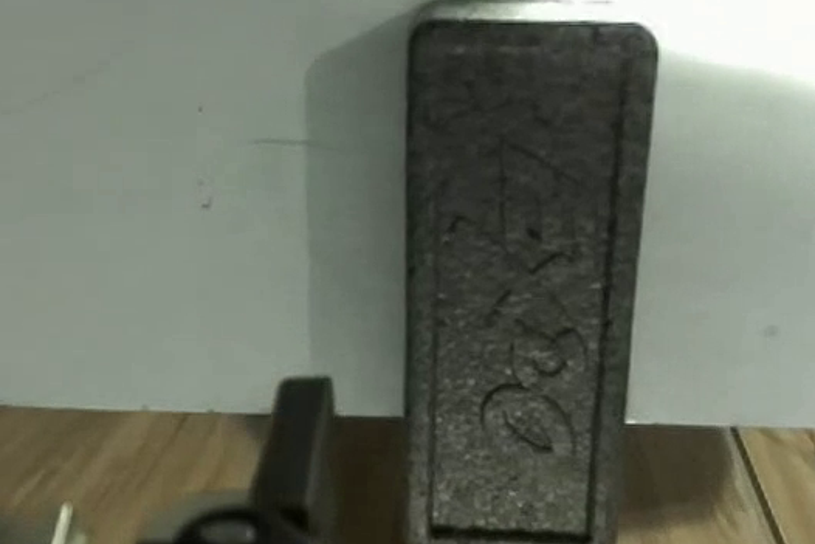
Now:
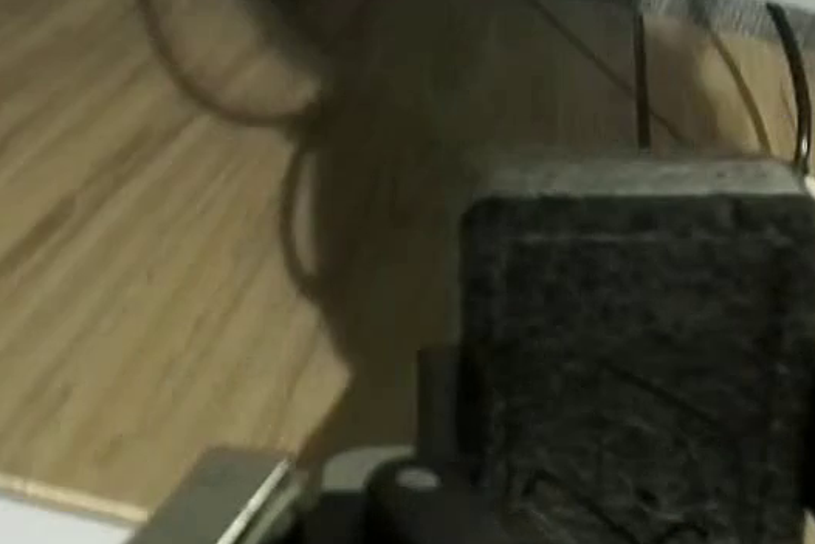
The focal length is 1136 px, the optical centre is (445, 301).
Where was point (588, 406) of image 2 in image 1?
moved
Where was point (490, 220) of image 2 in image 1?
moved
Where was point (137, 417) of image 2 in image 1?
out of view
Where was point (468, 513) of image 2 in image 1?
on the gripper
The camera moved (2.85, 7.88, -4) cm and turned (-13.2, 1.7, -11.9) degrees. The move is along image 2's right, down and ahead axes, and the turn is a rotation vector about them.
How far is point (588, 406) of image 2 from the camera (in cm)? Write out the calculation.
In image 1: it moved, so can't triangulate
Depth ≈ 15.3 cm
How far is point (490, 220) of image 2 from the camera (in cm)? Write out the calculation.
In image 1: it moved, so can't triangulate
Depth ≈ 15.2 cm
